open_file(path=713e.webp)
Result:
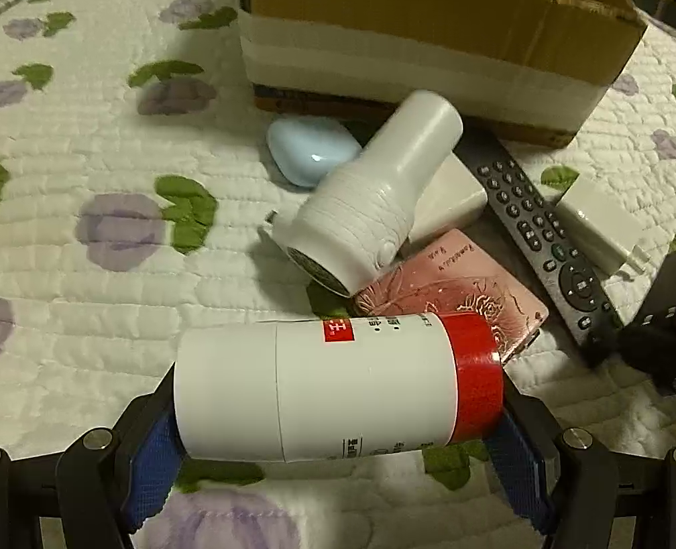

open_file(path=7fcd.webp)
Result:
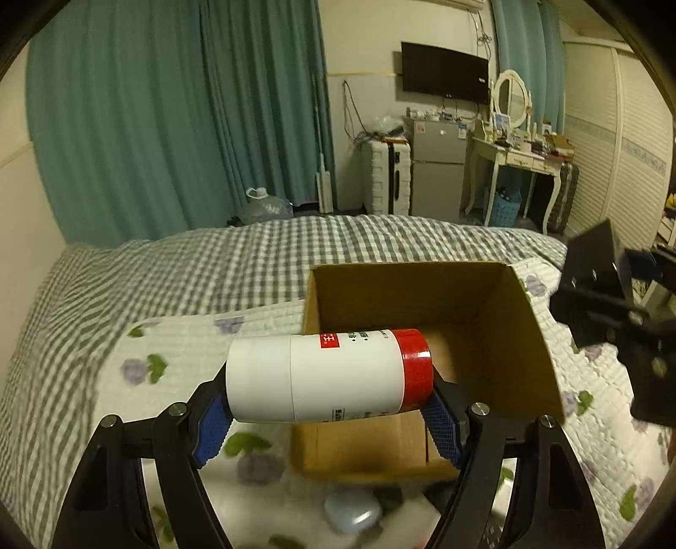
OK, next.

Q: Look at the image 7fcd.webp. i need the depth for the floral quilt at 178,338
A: 12.5 inches.
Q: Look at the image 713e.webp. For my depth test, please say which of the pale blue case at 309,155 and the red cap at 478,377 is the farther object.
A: The pale blue case.
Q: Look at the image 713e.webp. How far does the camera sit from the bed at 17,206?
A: 6.7 inches.
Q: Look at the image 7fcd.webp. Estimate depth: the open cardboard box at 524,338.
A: 8.0 inches.
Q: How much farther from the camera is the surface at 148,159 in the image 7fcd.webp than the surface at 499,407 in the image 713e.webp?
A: 35.0 inches.
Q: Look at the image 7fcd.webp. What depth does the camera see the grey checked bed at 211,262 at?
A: 17.3 inches.
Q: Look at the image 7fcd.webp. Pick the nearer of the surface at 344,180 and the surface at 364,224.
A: The surface at 364,224.
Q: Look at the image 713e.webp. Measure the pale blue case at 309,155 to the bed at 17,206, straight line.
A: 6.4 inches.
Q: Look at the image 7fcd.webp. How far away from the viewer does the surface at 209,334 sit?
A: 12.8 inches.
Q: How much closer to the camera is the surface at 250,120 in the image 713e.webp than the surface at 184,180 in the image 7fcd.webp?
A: 43.9 inches.
